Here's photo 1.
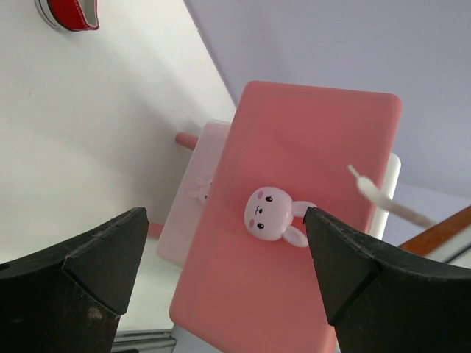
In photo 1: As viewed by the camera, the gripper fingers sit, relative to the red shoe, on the right.
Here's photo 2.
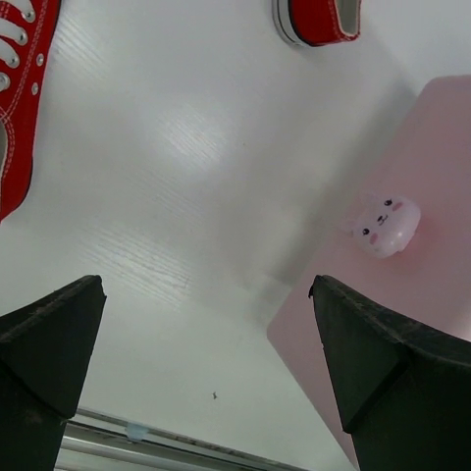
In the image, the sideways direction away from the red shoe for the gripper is left.
